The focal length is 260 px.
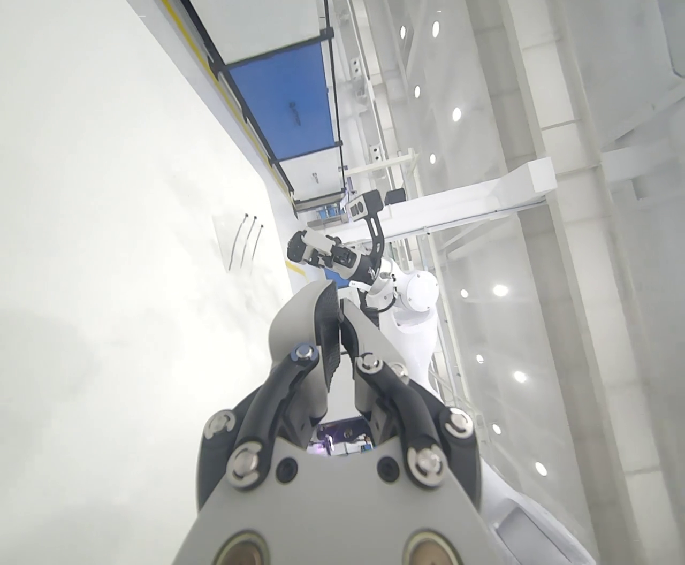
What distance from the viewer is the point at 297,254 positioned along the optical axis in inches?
16.95

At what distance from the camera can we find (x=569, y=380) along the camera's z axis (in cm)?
316.4

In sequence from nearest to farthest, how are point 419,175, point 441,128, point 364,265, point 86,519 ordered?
point 86,519 → point 364,265 → point 441,128 → point 419,175

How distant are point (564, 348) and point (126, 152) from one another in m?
4.394

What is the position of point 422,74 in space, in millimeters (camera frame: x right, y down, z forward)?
(1527, -4087, 4322)

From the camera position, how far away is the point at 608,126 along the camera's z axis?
2303 millimetres

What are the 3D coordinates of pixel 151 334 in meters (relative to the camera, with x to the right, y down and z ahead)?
(-0.174, 0.033, 0.223)

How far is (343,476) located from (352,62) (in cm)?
651.3

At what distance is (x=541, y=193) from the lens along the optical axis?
2.711 meters

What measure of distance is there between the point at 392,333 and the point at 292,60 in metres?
2.277

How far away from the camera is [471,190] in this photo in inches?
127.44

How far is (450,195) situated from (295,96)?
232.0 cm

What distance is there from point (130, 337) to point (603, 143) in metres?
4.002

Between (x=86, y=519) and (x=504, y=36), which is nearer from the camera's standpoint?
(x=86, y=519)

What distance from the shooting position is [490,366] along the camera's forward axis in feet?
14.728

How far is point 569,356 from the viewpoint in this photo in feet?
10.184

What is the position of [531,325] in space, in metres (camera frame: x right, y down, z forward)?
(2.834, 0.379, 3.525)

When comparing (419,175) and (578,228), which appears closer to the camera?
(578,228)

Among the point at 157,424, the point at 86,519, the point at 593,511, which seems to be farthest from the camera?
the point at 593,511

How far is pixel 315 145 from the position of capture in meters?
2.660

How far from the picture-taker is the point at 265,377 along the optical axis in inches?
16.93

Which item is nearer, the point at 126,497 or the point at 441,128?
the point at 126,497

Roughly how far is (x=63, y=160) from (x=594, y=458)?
499.0 centimetres
